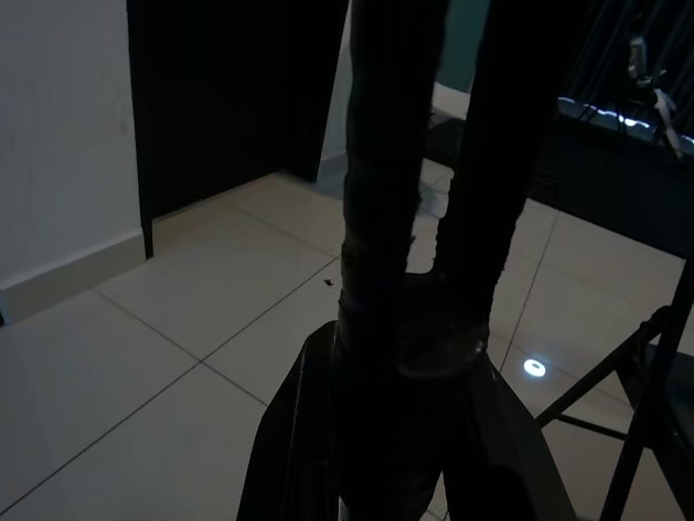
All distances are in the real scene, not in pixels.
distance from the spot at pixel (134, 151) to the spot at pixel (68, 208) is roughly 18 centimeters
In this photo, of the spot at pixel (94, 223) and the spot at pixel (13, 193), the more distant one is the spot at pixel (94, 223).
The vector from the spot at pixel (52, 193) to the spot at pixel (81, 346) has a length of 30 centimeters.
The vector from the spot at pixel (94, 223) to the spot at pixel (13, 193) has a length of 17 centimeters.
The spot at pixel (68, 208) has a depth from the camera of 90 centimeters.
